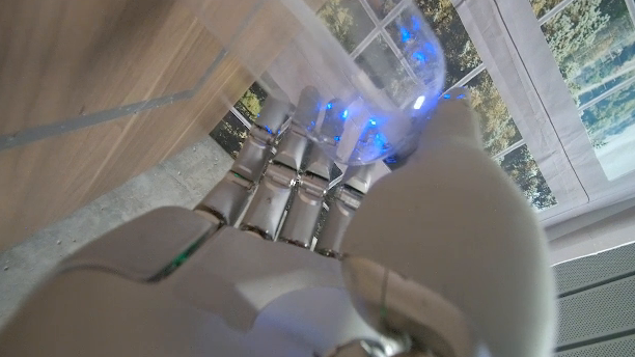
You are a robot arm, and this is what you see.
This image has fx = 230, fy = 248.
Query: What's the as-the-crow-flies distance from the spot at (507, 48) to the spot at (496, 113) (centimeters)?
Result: About 12.0 centimeters.
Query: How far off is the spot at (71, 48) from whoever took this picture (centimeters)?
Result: About 14.3 centimeters.
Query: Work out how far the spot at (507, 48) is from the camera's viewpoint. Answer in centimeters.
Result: About 45.7 centimeters.
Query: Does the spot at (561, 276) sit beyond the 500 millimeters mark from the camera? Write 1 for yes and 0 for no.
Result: 1
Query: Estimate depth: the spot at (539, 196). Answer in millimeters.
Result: About 569 millimeters.
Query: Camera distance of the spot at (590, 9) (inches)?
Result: About 16.2 inches.
